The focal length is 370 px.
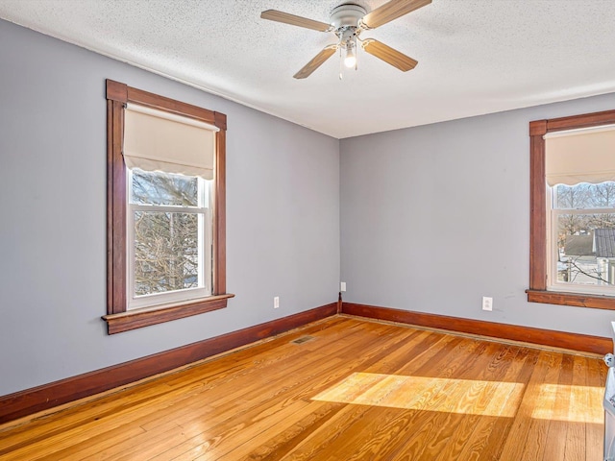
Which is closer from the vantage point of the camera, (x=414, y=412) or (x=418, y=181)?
(x=414, y=412)

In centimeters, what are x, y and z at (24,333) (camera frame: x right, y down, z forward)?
(-175, 64, 230)

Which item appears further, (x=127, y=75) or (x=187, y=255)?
(x=187, y=255)

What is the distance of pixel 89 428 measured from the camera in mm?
2191

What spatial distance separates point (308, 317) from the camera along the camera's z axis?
4.53 m

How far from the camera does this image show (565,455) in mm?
1946

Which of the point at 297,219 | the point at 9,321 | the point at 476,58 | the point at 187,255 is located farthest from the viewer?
the point at 297,219

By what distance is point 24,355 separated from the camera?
90.4 inches

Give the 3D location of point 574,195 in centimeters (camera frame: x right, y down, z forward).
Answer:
(257, -34, 360)

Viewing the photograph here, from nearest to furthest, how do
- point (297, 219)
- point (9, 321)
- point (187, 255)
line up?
1. point (9, 321)
2. point (187, 255)
3. point (297, 219)

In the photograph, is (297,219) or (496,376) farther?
(297,219)

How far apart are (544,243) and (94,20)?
4.12 meters

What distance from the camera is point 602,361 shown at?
10.7 ft

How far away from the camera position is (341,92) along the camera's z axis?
3.38 meters

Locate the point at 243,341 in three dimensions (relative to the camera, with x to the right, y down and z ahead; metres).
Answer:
(-0.63, 1.09, 3.67)

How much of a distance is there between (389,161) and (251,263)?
2180 millimetres

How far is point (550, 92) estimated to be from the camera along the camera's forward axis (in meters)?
3.38

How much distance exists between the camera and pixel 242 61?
2773 millimetres

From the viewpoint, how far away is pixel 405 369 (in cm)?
314

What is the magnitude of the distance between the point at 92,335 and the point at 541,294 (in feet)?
12.9

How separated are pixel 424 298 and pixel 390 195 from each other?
131 centimetres

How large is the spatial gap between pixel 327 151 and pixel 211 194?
199 cm

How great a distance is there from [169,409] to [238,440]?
62 centimetres
